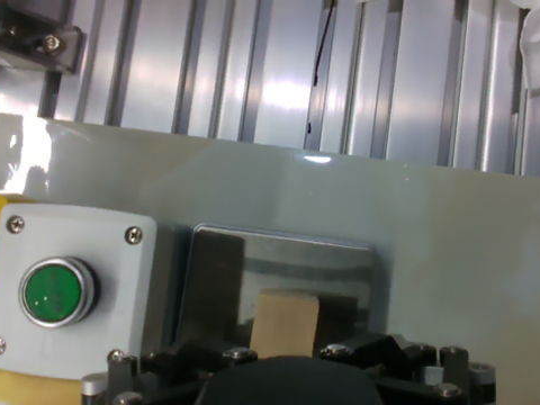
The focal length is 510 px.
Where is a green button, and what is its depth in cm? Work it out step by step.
Pixel: (52, 293)
Edge pixels: (53, 264), (53, 321)
Size in pixels = 321 - 264 = 57 px
Real size ≈ 2.2 cm
Distance from the camera = focal length · real size / size in pixels = 510 · 2.2 / 57 = 19.7 cm
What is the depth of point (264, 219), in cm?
29.5
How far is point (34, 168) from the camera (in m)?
0.298
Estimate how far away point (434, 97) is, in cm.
30.5
